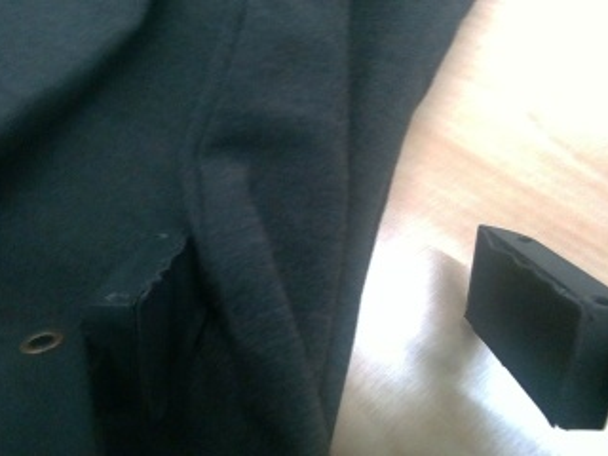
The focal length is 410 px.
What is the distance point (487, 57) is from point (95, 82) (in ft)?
0.424

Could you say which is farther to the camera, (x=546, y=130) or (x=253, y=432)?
(x=546, y=130)

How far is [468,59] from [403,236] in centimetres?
6.8

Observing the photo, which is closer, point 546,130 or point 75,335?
point 75,335

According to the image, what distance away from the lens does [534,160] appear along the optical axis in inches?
5.36

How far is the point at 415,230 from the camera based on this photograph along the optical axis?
4.73 inches

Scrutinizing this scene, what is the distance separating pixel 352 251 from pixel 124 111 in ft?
0.267

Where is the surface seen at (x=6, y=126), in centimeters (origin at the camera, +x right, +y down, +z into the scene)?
(-8.2, -2.8, 11.2)

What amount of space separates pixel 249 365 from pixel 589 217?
11.4 cm

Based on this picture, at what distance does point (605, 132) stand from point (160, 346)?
0.487 feet

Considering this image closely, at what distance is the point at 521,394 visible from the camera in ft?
0.386

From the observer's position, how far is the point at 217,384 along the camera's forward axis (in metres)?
0.089

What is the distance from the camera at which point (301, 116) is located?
0.351 ft

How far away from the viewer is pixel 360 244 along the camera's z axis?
10.7 centimetres

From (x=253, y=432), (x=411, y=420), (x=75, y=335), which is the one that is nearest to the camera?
(x=75, y=335)

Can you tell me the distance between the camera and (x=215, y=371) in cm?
9.0

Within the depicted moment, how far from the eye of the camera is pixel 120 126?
0.402ft

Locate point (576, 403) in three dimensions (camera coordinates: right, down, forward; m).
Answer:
(0.046, 0.030, 0.070)

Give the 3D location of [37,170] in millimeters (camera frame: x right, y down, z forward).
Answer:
(-75, -16, 115)

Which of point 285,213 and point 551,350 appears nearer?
point 551,350

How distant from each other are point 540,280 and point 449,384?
6.1cm

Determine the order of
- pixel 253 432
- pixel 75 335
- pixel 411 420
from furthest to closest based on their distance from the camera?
pixel 411 420 > pixel 253 432 > pixel 75 335

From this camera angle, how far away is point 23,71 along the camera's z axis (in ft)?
0.394
